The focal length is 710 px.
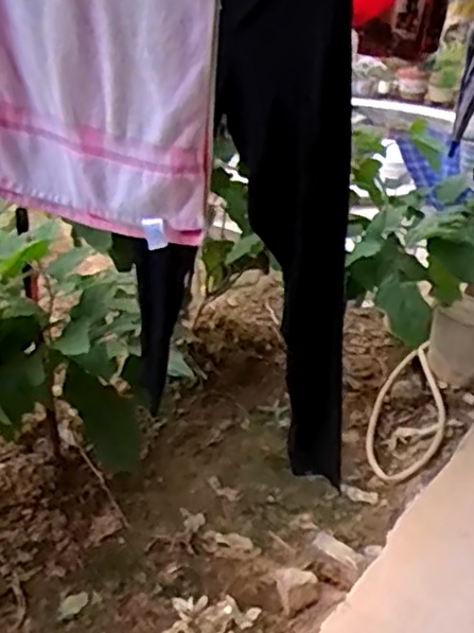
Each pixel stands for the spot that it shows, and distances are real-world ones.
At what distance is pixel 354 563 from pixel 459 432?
2.275 ft

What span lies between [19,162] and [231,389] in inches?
65.43

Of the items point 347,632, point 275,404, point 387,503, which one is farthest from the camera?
point 275,404

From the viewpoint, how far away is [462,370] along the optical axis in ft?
8.143

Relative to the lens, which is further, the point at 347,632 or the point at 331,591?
the point at 331,591

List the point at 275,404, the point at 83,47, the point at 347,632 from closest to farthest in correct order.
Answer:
the point at 83,47
the point at 347,632
the point at 275,404

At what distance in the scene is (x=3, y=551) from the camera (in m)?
1.916

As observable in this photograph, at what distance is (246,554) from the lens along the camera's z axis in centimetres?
193.2

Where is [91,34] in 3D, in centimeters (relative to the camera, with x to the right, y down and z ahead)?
(-17.4, -33.8, 83.5)

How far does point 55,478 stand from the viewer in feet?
6.854

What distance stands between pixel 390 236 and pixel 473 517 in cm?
90.9

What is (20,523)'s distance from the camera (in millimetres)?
1985

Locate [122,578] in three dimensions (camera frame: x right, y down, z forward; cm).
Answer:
(-30.6, 69.7, 195.7)

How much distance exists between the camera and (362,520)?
2071mm

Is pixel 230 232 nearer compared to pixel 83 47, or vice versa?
pixel 83 47

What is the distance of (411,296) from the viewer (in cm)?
201.6

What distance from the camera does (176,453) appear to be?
2333mm

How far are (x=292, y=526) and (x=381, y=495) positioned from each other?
0.912 ft

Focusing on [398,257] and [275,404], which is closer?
[398,257]

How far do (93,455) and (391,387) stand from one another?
3.569ft

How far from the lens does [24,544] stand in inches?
76.87

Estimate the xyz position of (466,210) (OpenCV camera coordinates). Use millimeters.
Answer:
(697, -323, 2143)

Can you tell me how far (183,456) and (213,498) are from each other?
256mm
